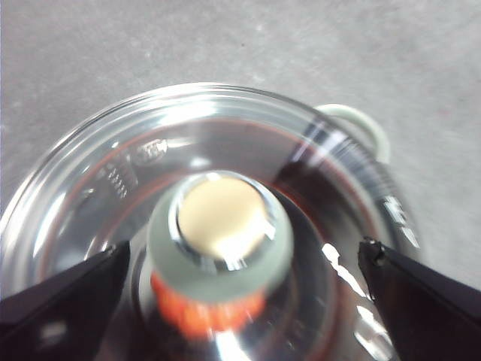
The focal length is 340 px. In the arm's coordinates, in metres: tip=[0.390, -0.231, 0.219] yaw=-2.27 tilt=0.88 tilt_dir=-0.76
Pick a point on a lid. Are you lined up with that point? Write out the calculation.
Lid: at (137, 162)
Spot straight below the gripper: (242, 266)
Gap right in the image: about -0.074 m
Gap up in the image: about 0.096 m
Image right, in the arm's axes = (cos(yaw), sin(yaw)) = (cos(-2.27), sin(-2.27)) = (-0.644, -0.765)
Image up, in the arm's axes = (-sin(yaw), cos(yaw)) = (0.765, -0.644)
Move = gap right * image right + gap up * image up = -0.074 * (-0.644, -0.765) + 0.096 * (0.765, -0.644) = (0.121, -0.005) m
Target = tip + move = (0.390, -0.231) + (0.121, -0.005) = (0.511, -0.236) m
Distance to move = sqrt(0.121^2 + (-0.005)^2) = 0.121 m
Lined up (within 0.02 m)? 0.121 >= 0.02, so no
